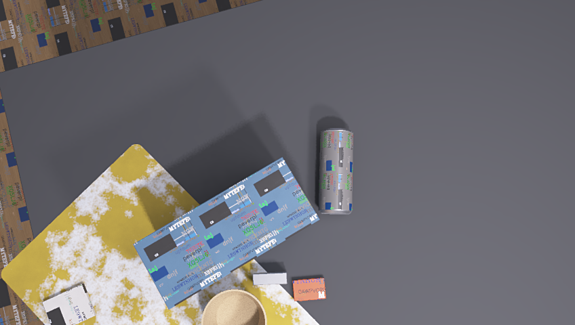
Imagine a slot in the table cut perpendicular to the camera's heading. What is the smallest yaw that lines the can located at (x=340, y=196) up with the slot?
88°
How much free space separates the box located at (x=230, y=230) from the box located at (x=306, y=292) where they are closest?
2.4 inches
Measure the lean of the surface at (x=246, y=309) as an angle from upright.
90°
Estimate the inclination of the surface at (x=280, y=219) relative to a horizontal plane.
0°
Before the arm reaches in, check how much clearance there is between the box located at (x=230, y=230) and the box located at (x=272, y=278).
0.8 inches
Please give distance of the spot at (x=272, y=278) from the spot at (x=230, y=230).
6.2 inches
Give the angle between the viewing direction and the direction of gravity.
8°
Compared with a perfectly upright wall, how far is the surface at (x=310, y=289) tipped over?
90°
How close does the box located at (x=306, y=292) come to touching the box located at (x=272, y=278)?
0.3 inches
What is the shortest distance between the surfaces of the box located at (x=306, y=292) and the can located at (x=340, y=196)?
4.0 inches
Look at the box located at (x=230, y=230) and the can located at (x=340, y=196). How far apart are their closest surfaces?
0.6 inches
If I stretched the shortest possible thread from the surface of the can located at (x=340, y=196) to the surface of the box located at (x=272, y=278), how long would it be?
4.2 inches
